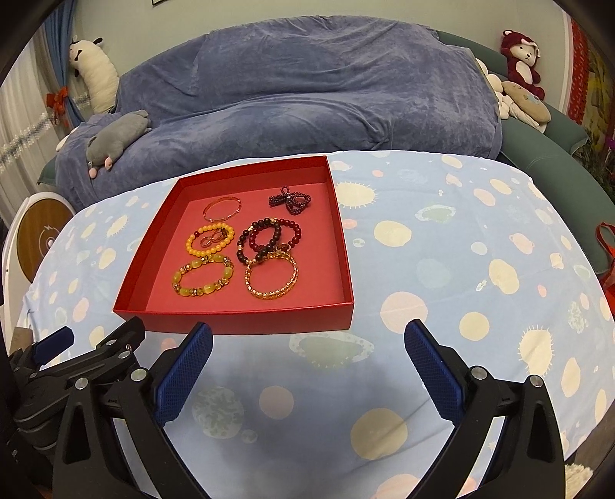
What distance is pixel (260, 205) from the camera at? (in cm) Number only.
33.7
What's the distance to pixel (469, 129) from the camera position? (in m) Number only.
0.734
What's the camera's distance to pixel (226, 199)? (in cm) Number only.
35.5
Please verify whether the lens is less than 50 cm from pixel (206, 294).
yes
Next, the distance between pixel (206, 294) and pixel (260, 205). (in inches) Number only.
6.1
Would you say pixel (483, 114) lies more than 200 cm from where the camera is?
no
